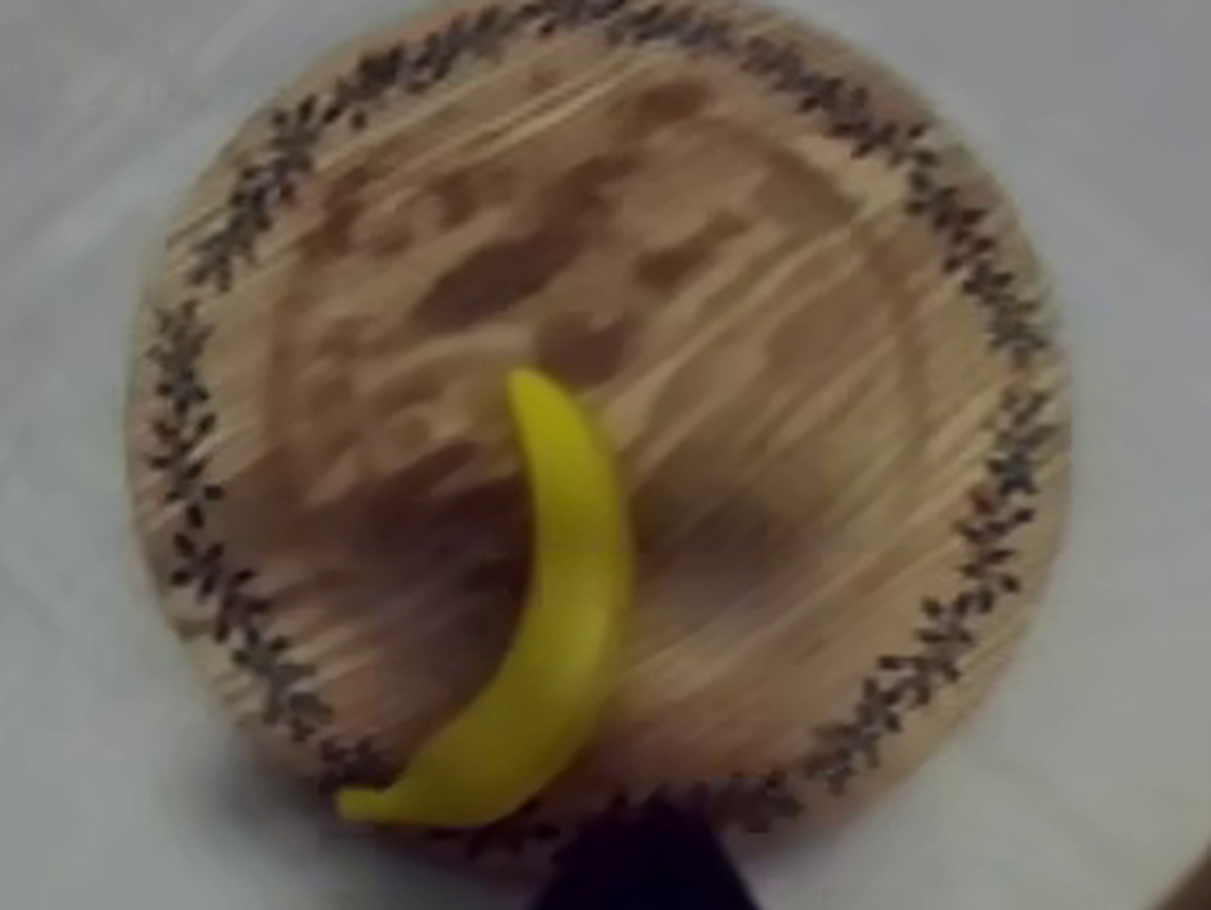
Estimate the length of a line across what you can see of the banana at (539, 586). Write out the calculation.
Real span ~ 12.2 cm
Opposite edges: (442, 827), (601, 435)
Apparent span = sqrt((601 - 442)**2 + (827 - 435)**2) = 423 px
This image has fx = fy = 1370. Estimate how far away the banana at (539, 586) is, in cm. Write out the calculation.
Distance from the camera = focal length * real span / apparent span = 1370 * 12.2 / 423 = 39.5 cm
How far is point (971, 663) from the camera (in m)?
0.412
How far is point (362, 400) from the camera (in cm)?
42.1
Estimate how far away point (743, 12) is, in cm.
44.7
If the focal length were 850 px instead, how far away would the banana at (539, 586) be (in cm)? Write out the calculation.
Distance from the camera = focal length * real span / apparent span = 850 * 12.2 / 423 = 24.5 cm
